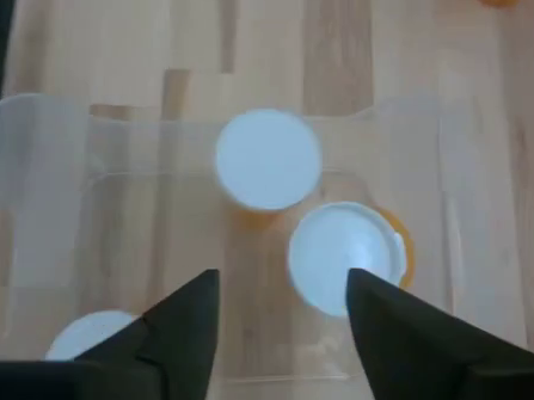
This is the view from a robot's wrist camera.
The span of the white cap located at (268, 162) from edge to edge is 4 cm.
Along the camera's viewing axis, the white cap located at (268, 162) is 16 cm out.
